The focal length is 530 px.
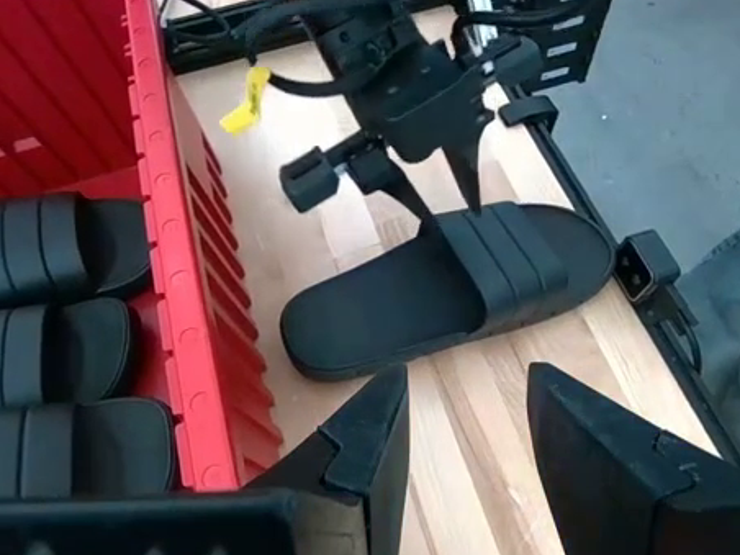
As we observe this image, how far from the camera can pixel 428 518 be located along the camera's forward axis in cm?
38.1

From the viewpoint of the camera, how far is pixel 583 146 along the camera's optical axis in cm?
155.3

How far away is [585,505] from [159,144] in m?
0.296

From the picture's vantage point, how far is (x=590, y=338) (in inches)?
17.04

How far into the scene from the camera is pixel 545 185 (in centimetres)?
51.6

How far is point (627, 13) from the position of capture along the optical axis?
5.903 feet

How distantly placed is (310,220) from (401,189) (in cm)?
17.2

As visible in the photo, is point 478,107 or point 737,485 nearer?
point 737,485

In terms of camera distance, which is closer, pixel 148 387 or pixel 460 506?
pixel 460 506

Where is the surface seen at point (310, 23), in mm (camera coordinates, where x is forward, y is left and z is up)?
(312, 34, 146)

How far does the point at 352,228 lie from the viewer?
516 mm

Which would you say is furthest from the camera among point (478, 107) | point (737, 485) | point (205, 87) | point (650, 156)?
point (650, 156)

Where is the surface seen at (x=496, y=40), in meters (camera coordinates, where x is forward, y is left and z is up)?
(0.339, -0.083, 0.154)

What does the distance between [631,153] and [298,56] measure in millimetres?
1236

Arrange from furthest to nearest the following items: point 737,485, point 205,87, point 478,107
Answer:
1. point 205,87
2. point 478,107
3. point 737,485

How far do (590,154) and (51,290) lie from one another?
57.83 inches

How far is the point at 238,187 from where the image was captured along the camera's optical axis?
1.822ft

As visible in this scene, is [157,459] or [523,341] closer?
[157,459]

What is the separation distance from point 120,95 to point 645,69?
171.3cm

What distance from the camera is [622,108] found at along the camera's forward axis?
1606 millimetres

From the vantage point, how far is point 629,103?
1.610 metres

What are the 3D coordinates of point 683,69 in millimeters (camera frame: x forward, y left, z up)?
(1658, -1033, 686)

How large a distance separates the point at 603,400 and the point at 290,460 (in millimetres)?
51
